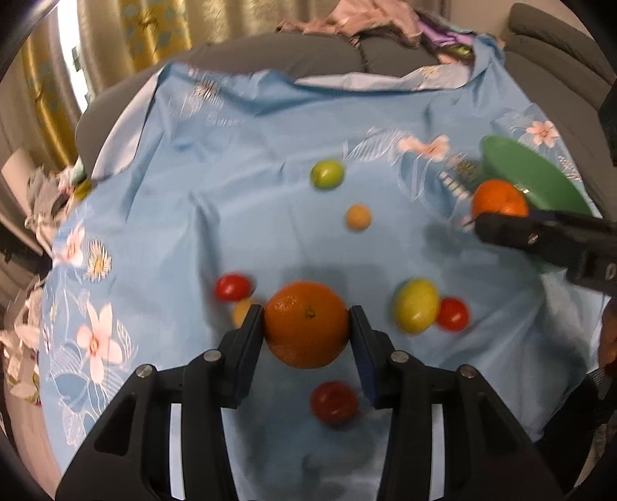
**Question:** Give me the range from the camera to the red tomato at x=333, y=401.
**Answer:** around 4.8in

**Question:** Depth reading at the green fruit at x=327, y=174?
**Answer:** around 10.1in

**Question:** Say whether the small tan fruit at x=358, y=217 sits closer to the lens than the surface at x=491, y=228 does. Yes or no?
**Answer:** no

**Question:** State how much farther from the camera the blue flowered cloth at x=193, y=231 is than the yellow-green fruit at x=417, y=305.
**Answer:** around 2.2in

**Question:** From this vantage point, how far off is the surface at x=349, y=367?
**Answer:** around 6.1in

